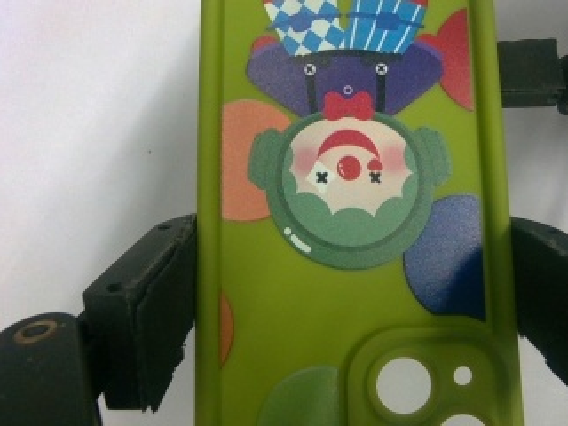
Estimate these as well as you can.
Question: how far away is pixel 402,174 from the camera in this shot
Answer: 3.5 inches

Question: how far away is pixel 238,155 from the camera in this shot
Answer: 3.6 inches

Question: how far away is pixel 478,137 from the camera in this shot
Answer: 3.5 inches

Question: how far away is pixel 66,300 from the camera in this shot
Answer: 6.7 inches

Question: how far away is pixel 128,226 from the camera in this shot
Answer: 6.8 inches

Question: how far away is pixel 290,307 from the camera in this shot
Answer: 3.5 inches

